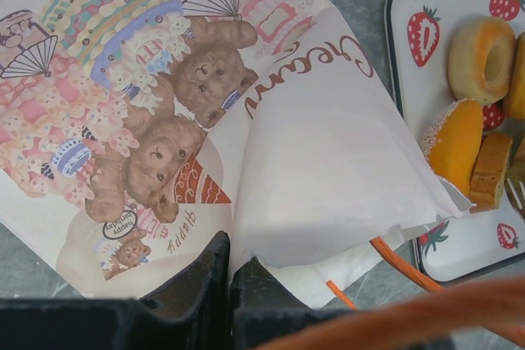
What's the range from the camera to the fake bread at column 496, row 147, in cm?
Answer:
About 38.0 cm
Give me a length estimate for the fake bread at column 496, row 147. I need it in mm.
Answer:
About 92 mm
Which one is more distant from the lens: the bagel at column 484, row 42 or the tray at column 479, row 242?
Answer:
The tray
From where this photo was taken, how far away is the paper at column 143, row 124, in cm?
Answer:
About 30.9 cm
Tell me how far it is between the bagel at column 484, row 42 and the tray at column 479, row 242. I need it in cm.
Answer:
About 23.8 cm
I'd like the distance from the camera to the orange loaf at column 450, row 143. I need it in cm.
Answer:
About 35.9 cm
